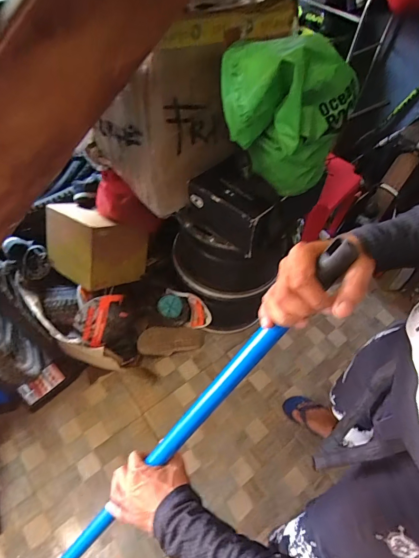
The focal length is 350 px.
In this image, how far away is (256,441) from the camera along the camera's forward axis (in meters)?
1.25

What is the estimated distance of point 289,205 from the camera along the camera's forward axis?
97.7cm

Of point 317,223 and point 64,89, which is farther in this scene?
point 317,223

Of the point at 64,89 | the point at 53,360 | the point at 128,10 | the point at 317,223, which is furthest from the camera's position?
the point at 317,223

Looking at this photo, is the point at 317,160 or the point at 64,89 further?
the point at 317,160

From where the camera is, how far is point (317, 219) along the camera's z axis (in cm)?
143.4

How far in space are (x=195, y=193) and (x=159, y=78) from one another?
30.4 centimetres

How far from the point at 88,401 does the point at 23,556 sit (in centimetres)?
45.3

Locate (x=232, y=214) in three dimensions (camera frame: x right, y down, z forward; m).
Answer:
(0.062, -0.173, 0.938)

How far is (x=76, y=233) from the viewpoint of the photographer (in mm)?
1217

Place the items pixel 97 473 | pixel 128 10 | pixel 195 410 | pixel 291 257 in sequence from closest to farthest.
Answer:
pixel 291 257, pixel 195 410, pixel 128 10, pixel 97 473

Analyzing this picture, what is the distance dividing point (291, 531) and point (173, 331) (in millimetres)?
751

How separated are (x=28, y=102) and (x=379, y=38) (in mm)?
1391

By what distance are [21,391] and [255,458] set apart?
33.22 inches

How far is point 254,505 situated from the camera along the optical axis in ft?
3.74

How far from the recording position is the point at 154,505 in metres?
0.46

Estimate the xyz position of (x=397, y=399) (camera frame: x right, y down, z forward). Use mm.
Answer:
(235, 151, 438)

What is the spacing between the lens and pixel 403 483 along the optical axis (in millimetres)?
532

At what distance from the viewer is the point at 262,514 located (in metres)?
1.12

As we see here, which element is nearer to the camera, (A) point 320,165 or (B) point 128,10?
(B) point 128,10

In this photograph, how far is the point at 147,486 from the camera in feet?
1.54

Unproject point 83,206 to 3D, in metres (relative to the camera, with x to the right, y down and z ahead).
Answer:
(-0.499, -0.288, 1.404)

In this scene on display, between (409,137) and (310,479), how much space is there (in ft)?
4.41
